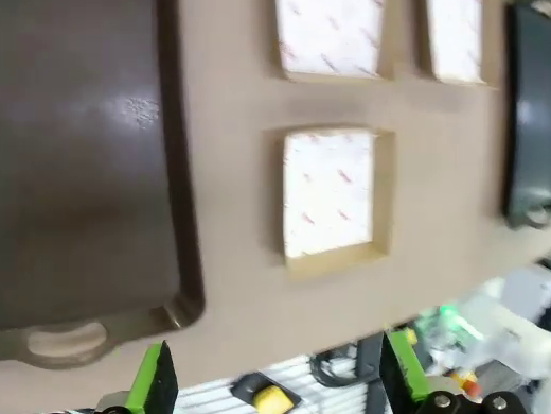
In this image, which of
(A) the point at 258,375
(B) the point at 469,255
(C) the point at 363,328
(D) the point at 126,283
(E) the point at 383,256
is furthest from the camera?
(A) the point at 258,375

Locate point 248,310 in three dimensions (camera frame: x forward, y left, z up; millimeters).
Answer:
(406, 29, -112)

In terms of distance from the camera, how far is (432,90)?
43.0cm

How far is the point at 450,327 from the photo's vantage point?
800 mm

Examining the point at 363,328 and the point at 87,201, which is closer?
the point at 87,201

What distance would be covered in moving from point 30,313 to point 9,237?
0.259ft

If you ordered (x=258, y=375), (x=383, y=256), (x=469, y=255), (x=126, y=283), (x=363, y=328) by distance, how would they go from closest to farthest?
(x=126, y=283) < (x=383, y=256) < (x=363, y=328) < (x=469, y=255) < (x=258, y=375)

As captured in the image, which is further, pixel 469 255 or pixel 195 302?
pixel 469 255

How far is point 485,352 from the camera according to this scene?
0.755 metres

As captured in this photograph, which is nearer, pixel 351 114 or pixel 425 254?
pixel 351 114

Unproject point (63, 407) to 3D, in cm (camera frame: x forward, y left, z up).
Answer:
(34.4, 24.0, -22.2)

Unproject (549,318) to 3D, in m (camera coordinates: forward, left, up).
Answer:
(1.866, -1.690, -0.664)

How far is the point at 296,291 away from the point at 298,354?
0.093 m

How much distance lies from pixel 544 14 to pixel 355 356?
0.741 m

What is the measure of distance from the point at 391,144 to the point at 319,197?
0.100 meters

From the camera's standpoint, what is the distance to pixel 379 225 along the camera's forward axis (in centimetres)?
43.6

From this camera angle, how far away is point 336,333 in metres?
0.470

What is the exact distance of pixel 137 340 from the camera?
361 millimetres

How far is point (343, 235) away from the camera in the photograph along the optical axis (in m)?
0.430

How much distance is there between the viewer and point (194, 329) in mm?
385

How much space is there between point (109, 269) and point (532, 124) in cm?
64.4

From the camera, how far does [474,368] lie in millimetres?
846

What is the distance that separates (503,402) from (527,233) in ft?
2.204
